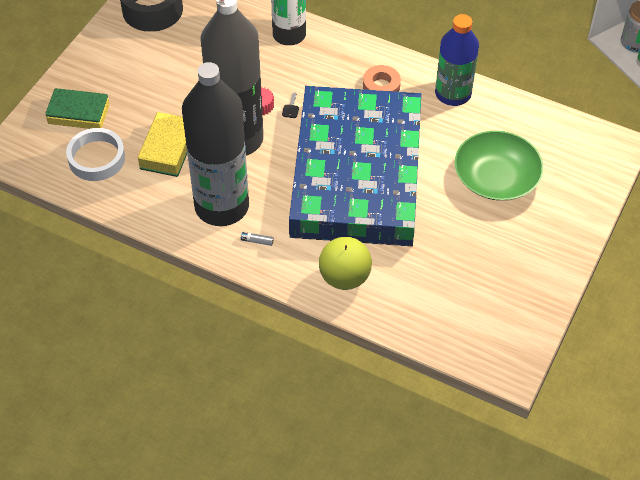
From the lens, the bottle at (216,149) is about 1.83 m away.
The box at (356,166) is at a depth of 1.99 m.
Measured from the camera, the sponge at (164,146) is 2.03 m away.
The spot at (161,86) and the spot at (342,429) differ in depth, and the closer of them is the spot at (161,86).
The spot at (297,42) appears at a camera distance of 2.21 m.
